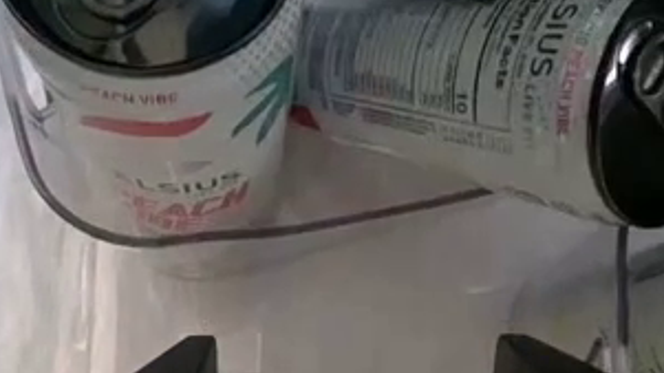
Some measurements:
### What distance is point (537,58) from the camera at? (Unit: metres)
0.150 meters

### Guess how far point (67,32) is from the lens. (Unit: metres)
0.124 meters

### For point (124,171) and point (362,228), which is farther from the camera?
Point (362,228)

### closest to cam between point (636,371) and point (265,20)?
Point (265,20)

### Point (113,175) is how far from the camera? (Unit: metres)
0.159 meters

